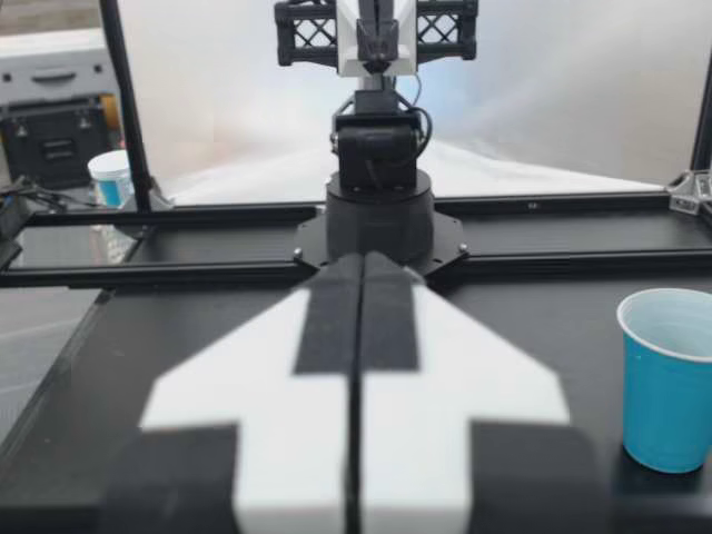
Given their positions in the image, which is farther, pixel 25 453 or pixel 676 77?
pixel 676 77

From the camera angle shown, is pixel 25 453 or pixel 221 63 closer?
pixel 25 453

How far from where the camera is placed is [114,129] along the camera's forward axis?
3.181 m

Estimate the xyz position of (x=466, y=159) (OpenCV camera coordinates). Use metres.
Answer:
(0.167, -0.173, 1.041)

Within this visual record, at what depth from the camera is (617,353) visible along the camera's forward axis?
0.680 metres

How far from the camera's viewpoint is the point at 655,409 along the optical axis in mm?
515

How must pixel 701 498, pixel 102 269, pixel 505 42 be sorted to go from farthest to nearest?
1. pixel 505 42
2. pixel 102 269
3. pixel 701 498

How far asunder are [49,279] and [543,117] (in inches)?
27.09

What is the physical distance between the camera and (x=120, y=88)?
88.9cm

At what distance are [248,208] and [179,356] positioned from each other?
33.9cm

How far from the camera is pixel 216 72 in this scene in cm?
93.6

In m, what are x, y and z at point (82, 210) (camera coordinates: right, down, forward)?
(-0.378, -0.094, 0.992)

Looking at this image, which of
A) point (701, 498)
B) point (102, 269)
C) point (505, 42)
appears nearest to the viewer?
point (701, 498)

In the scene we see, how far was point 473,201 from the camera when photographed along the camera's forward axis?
3.261ft

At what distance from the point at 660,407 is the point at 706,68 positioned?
0.643 meters

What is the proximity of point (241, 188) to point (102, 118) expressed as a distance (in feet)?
7.877

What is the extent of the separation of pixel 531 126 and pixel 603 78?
11.4 centimetres

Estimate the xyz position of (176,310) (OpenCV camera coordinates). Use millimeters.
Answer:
(-192, 37, 773)

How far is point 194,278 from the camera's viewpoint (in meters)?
0.829

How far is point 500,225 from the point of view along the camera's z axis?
95.9 centimetres

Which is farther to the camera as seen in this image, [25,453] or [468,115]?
[468,115]

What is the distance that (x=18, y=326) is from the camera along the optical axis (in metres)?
0.754

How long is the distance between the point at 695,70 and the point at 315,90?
519 mm
